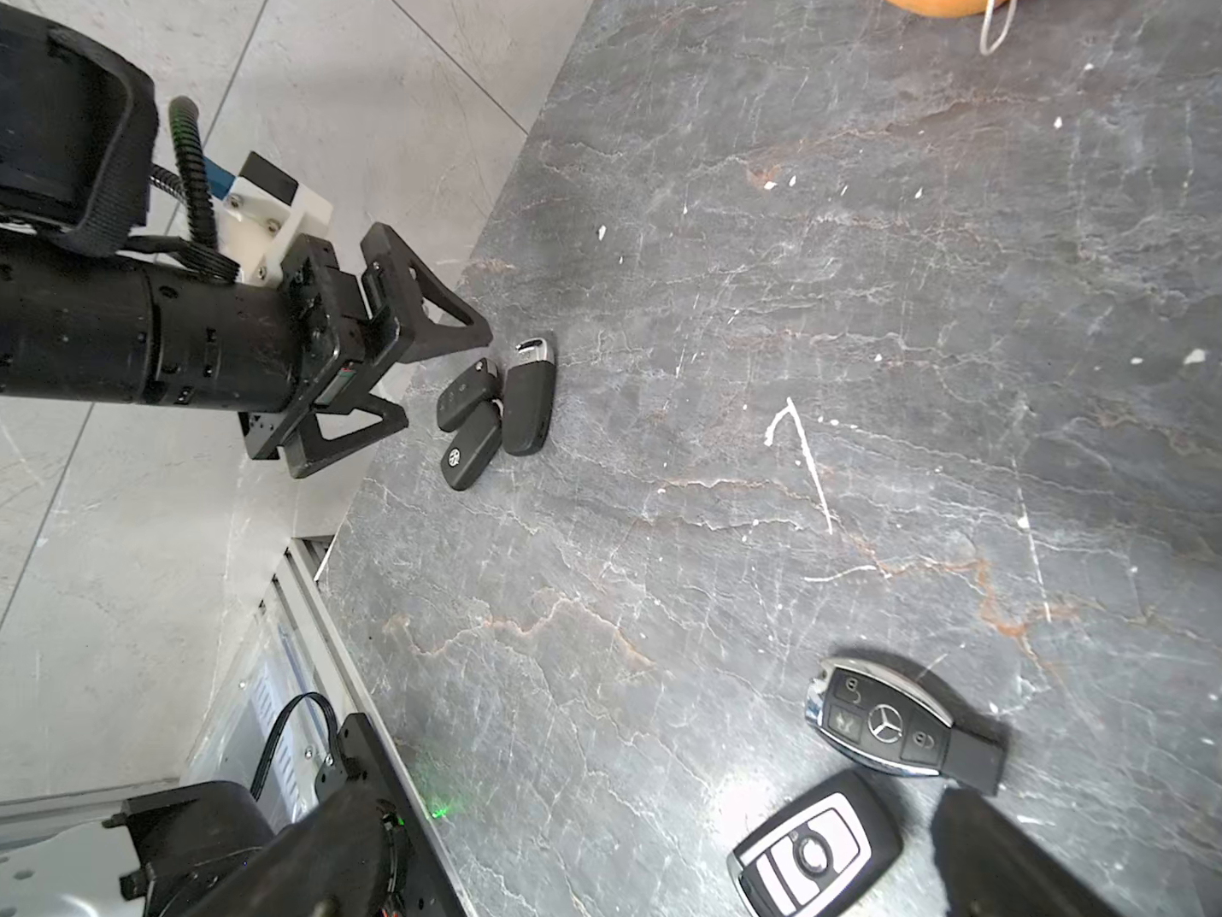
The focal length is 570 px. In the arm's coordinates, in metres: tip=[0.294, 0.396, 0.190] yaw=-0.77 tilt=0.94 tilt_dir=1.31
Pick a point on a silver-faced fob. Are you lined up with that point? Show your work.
Silver-faced fob: at (813, 859)
Going straight down, the gripper lands at: (895, 743)
Error right in the picture: about -0.037 m
Error up in the picture: about -0.043 m
Picture right, in the arm's axes = (cos(yaw), sin(yaw)) = (cos(-0.77), sin(-0.77)) = (0.718, -0.696)
Picture up, in the arm's axes = (-sin(yaw), cos(yaw)) = (0.696, 0.718)
Move = error right * picture right + error up * picture up = -0.037 * (0.718, -0.696) + (-0.043) * (0.696, 0.718) = (-0.056, -0.005) m
Target = tip + move = (0.294, 0.396) + (-0.056, -0.005) = (0.238, 0.391) m
Distance to move = sqrt((-0.056)^2 + (-0.005)^2) = 0.056 m
Lined up (within 0.02 m)? 0.056 >= 0.02, so no
